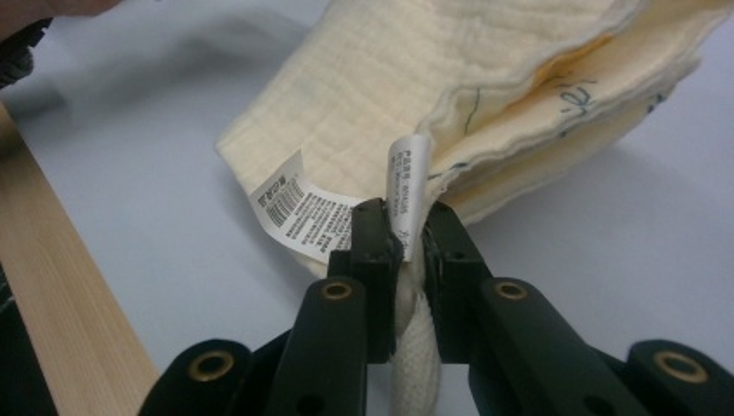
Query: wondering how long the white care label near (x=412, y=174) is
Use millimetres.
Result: It's 30 mm long.
